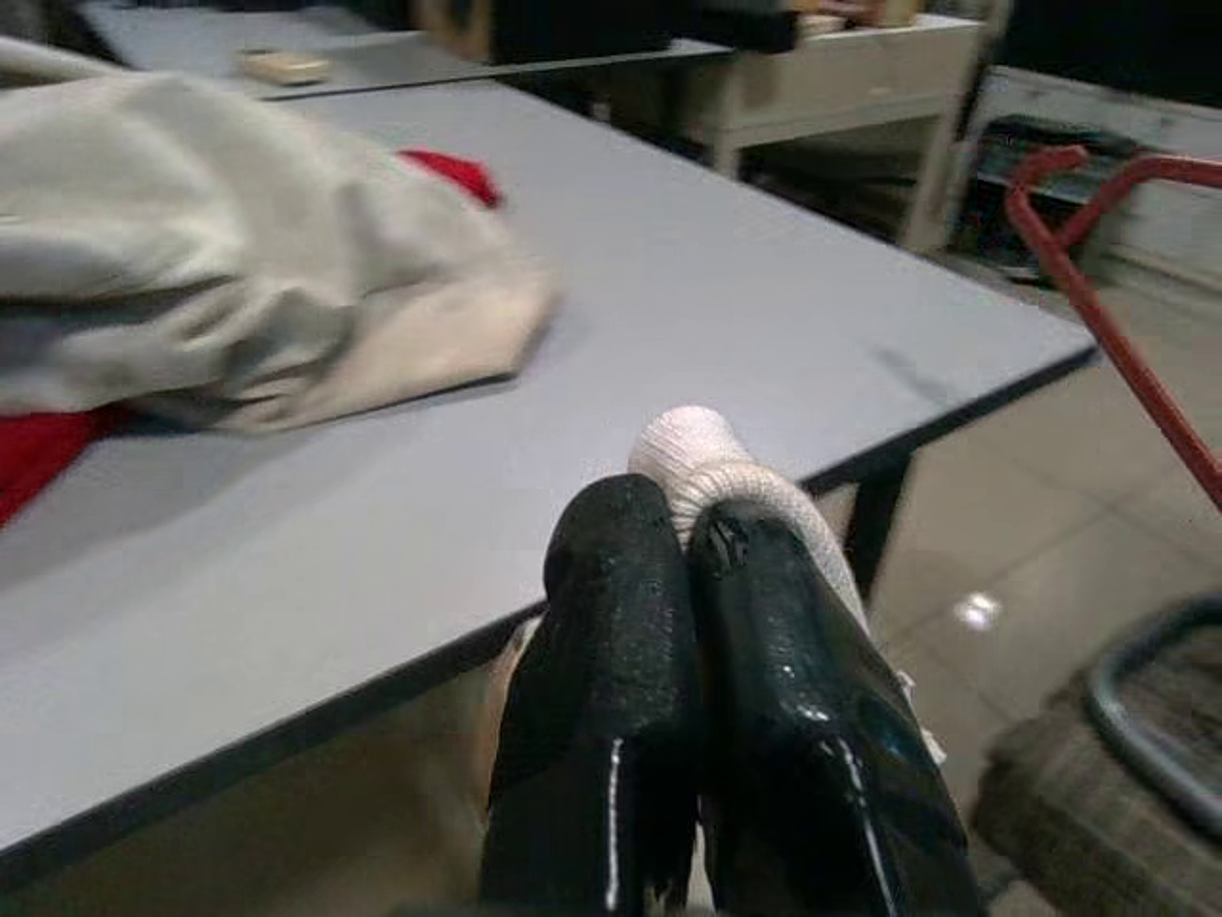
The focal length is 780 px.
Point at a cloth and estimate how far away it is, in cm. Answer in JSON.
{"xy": [222, 262], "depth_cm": 29.2}
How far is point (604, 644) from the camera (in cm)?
6.2
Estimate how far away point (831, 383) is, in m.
0.368
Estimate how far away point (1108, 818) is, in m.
0.504
